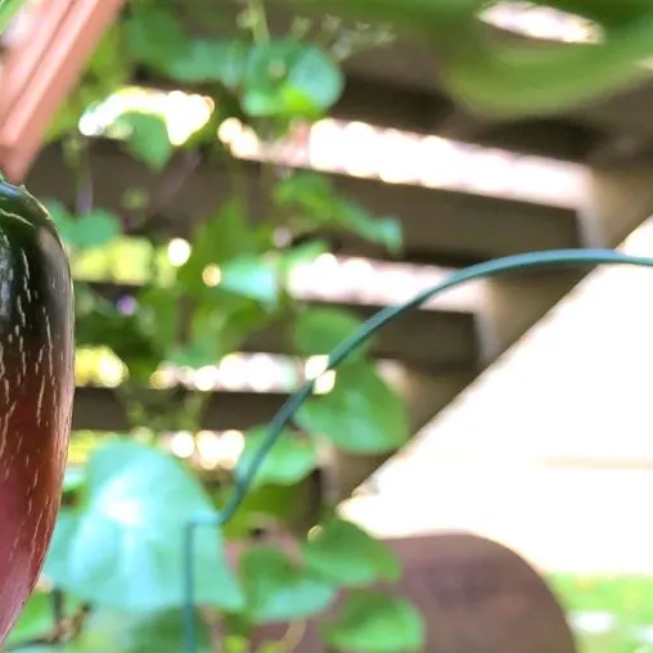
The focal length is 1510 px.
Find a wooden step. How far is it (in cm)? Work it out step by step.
Pixel: (411, 205)
Endpoints: (30, 174), (577, 239)
Size in the image = √((577 - 30)² + (239 - 174)²) = 551 px
Physical size ≈ 74.1 cm
Depth = focal length × physical size / size in the image = 1510 × 74.1 / 551 = 203.1 cm
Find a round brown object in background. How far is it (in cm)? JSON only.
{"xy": [460, 642], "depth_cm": 196.7}
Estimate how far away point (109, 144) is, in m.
1.717
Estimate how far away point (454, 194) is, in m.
2.051
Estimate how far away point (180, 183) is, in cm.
174.1
